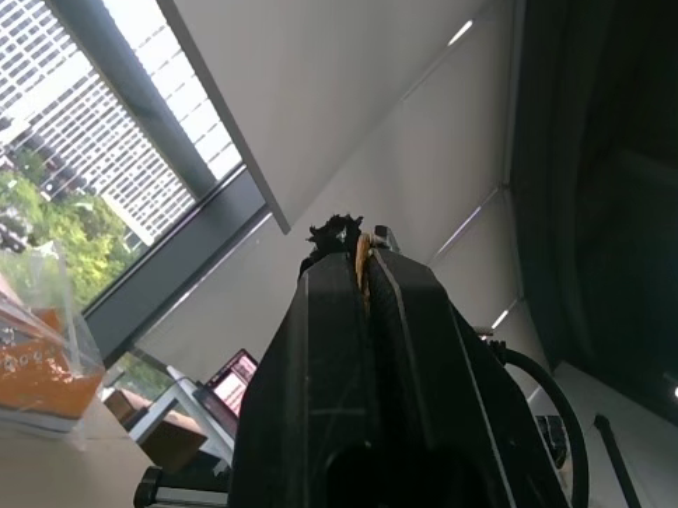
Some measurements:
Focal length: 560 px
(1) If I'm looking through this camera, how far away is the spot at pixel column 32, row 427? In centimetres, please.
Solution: About 51.9 centimetres.
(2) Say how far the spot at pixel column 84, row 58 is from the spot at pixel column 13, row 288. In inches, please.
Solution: About 38.6 inches.
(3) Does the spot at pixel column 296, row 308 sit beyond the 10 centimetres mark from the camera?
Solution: No.
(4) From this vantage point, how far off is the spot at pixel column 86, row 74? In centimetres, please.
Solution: About 135.7 centimetres.
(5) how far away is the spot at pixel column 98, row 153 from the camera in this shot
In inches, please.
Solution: About 58.6 inches.
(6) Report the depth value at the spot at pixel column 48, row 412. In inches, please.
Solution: About 19.9 inches.
